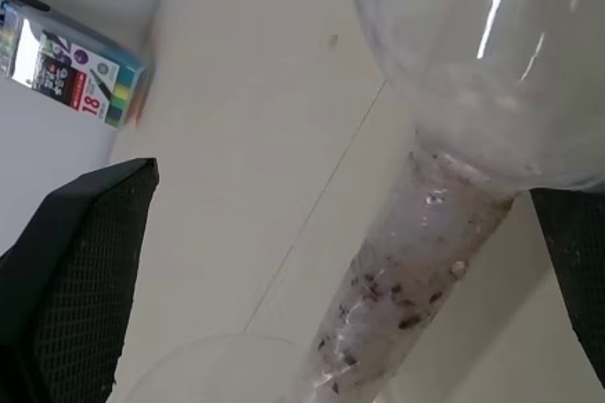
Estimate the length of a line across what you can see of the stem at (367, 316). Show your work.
Real span ≈ 1.6 cm
Edges: (335, 298), (413, 342)
Span in the image = √((413 - 335)² + (342 - 298)²) = 90 px
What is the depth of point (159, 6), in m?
0.497
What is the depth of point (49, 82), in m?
0.488
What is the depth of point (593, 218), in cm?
7.8
